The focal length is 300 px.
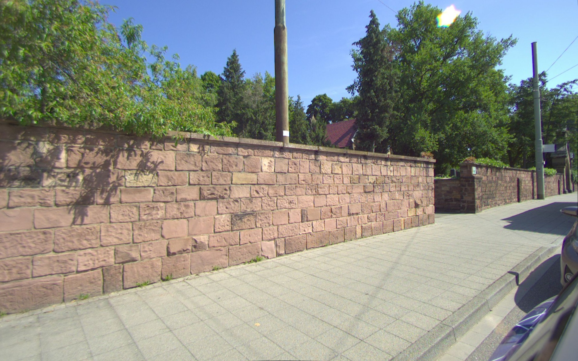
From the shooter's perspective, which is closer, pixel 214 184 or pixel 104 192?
pixel 104 192

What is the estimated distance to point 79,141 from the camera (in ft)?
11.1

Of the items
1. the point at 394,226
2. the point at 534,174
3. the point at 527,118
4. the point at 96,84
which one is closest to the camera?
the point at 96,84

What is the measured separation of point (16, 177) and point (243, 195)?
270 centimetres

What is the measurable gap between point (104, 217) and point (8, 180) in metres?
0.93

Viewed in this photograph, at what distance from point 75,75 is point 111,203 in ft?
4.76

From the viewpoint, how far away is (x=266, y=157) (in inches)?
201

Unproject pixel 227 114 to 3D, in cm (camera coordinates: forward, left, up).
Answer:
(2627, 511, 529)

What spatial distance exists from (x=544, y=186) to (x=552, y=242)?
17537mm

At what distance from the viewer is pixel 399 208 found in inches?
313

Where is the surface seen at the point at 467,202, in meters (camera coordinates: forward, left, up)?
(12.74, -7.78, -1.04)

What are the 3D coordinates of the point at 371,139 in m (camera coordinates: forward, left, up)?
(17.98, -5.23, 2.20)

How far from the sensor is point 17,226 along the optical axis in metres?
3.01

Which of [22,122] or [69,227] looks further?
[69,227]

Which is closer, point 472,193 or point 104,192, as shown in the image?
point 104,192

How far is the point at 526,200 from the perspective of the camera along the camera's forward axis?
18.1 m

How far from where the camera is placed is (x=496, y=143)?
87.1ft

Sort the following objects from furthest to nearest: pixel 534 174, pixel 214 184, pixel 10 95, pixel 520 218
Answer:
pixel 534 174
pixel 520 218
pixel 214 184
pixel 10 95

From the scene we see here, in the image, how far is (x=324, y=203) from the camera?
603 cm

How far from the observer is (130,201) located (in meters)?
3.72

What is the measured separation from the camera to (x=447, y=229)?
26.1 ft

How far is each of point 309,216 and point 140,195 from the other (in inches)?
120

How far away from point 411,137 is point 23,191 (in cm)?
2752
